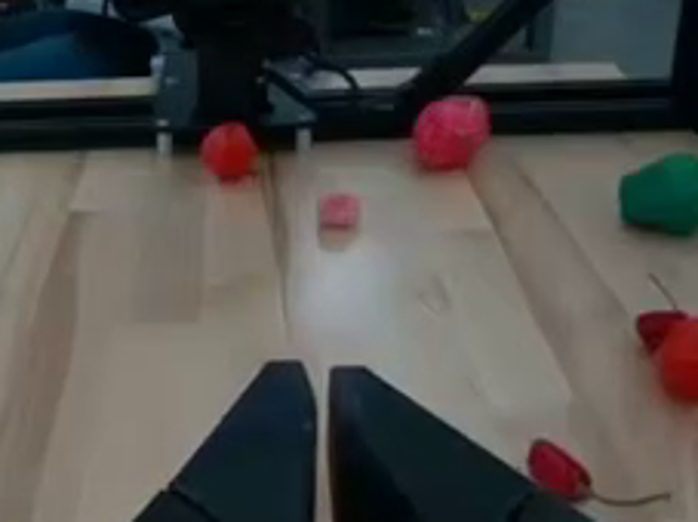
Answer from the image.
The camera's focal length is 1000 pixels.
The depth at point (665,345) is 49.8 cm.
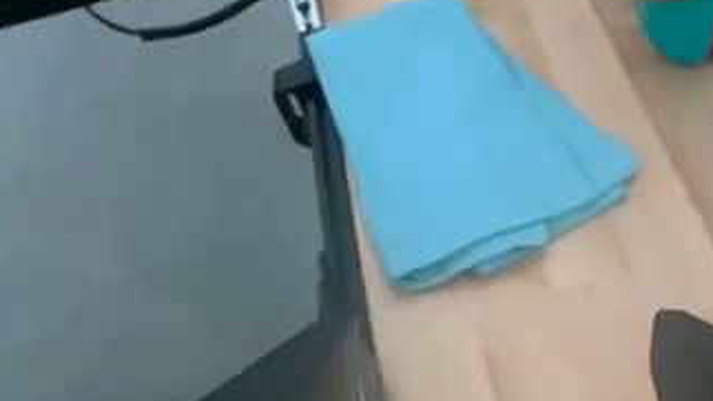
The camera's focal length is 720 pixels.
The depth at point (629,333) is 36.4 cm.
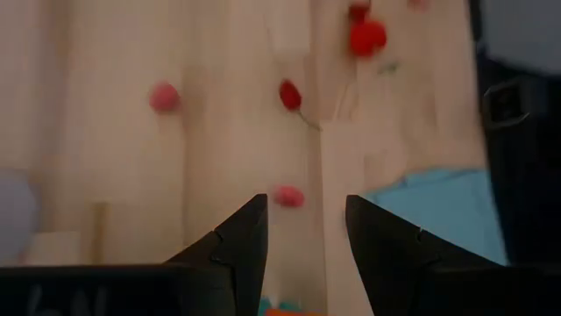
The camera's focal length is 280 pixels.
The depth at point (171,105) is 28.3 cm.
